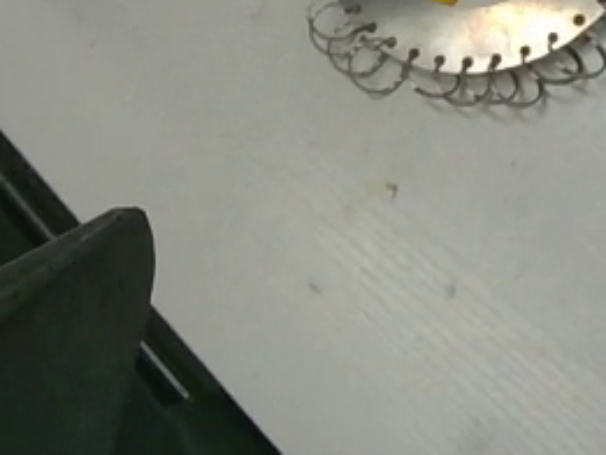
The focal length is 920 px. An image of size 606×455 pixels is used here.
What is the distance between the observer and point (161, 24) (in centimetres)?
42.0

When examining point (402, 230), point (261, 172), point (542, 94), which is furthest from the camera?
point (261, 172)

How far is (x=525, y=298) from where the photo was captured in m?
0.33

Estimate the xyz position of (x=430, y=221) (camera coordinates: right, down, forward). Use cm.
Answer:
(4.9, -0.2, 34.8)

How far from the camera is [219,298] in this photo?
1.285 feet

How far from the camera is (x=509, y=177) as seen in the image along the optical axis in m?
0.33

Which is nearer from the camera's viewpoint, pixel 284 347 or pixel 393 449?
pixel 393 449

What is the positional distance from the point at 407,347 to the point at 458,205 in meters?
0.06

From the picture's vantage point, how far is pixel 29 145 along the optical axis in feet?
1.48

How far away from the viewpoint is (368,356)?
356 millimetres

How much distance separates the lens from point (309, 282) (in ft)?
1.22

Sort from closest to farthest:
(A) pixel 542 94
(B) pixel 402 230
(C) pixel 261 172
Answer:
1. (A) pixel 542 94
2. (B) pixel 402 230
3. (C) pixel 261 172

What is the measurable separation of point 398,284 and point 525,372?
0.193ft

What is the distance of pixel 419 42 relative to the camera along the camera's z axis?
1.146 ft

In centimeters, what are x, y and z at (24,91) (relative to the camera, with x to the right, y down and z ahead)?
(-13.1, -6.6, 45.6)

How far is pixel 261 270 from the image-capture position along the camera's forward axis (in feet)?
1.26

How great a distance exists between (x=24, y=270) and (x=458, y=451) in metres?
0.24

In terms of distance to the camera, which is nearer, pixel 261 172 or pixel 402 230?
pixel 402 230

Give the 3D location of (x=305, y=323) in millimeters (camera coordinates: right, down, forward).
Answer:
(2, 37, 371)

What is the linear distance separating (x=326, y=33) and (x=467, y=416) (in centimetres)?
16.3

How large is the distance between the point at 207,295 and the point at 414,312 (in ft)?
0.30

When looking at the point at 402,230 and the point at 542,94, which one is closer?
the point at 542,94

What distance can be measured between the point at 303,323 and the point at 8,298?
26.5cm
